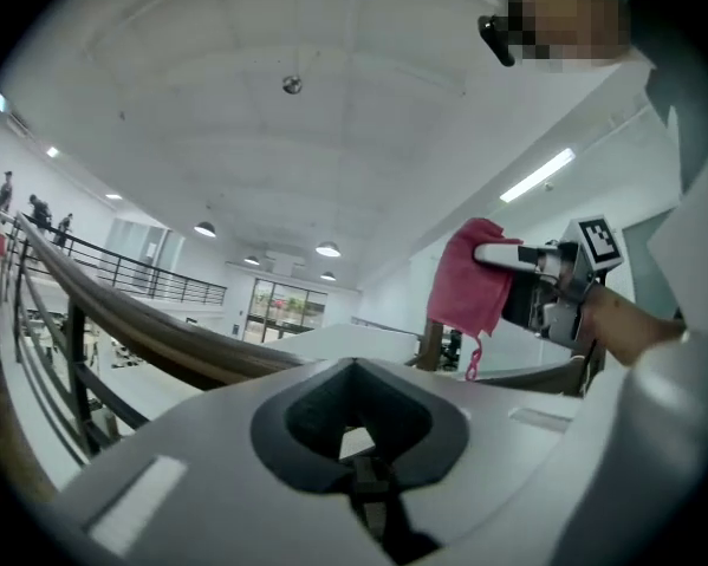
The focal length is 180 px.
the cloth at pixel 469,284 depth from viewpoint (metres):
0.21
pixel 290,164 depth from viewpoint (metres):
2.74
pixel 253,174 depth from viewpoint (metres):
2.98
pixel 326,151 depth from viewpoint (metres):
2.40
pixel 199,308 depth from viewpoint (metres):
4.79
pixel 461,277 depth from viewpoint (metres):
0.22
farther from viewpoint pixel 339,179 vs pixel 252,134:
pixel 339,179
